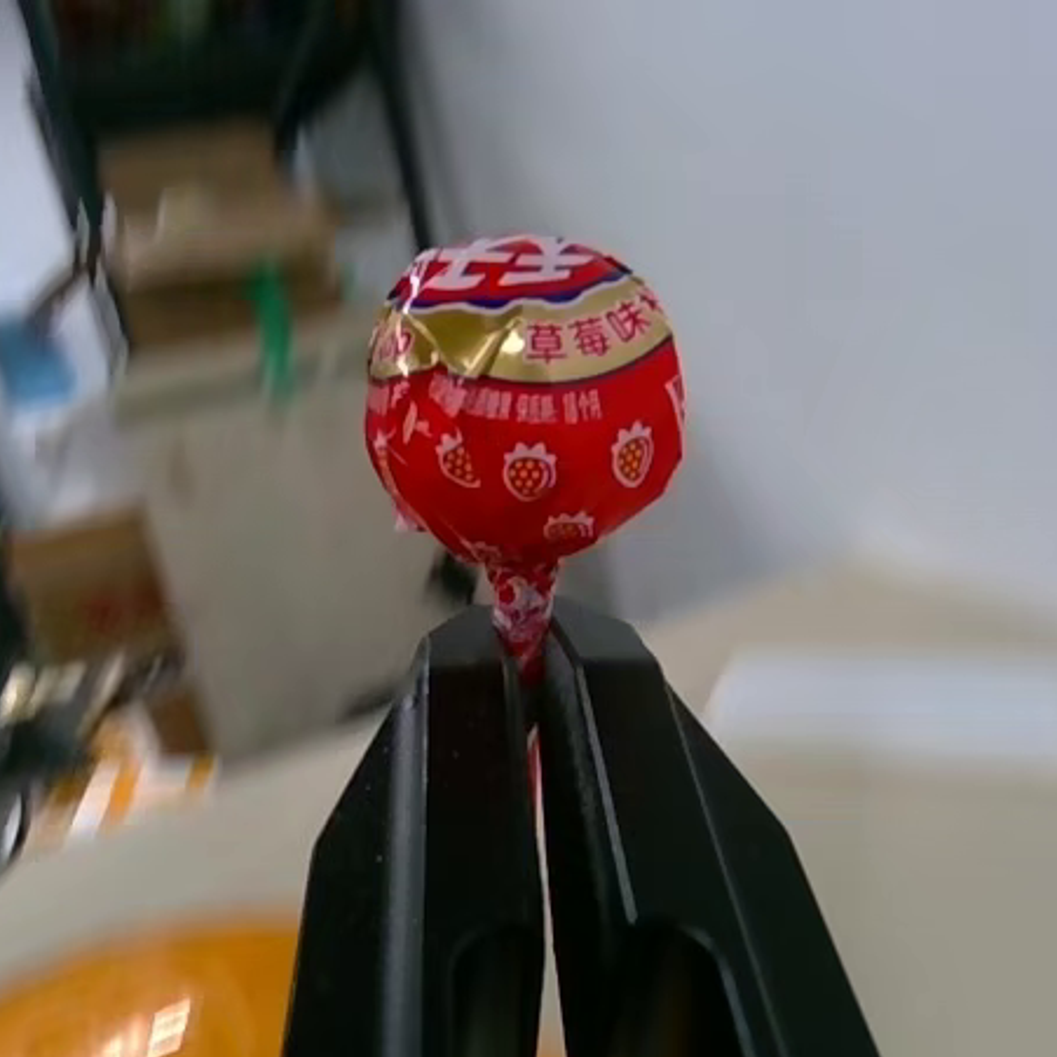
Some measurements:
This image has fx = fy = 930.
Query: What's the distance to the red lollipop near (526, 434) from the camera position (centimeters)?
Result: 7.6 centimeters
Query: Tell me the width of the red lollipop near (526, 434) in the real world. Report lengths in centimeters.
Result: 3.0 centimeters
